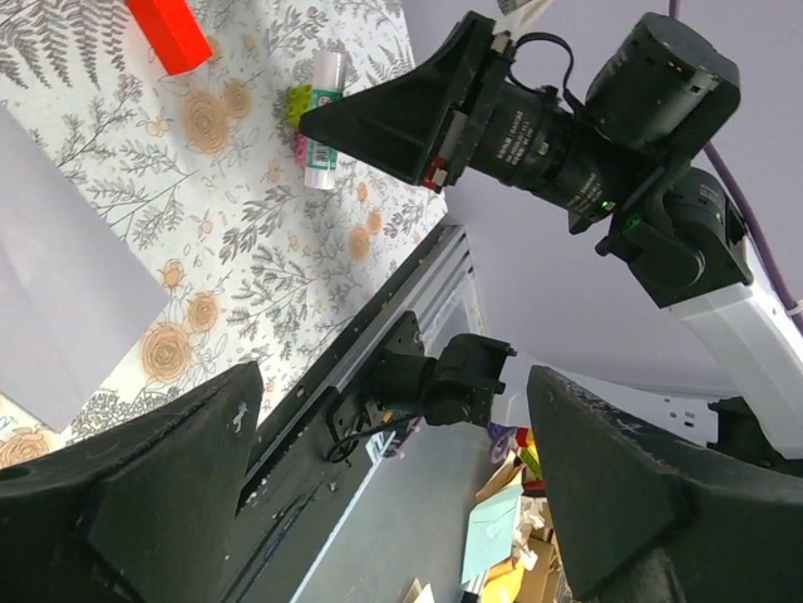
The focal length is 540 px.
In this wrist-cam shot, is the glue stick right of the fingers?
No.
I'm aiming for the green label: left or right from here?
Left.
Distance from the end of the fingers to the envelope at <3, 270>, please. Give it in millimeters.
About 252 mm.
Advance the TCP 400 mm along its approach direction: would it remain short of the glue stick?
No.
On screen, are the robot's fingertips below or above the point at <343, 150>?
Below.
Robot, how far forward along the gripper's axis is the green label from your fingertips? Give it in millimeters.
About 289 mm.
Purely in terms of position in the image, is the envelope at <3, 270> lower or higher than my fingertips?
Higher.
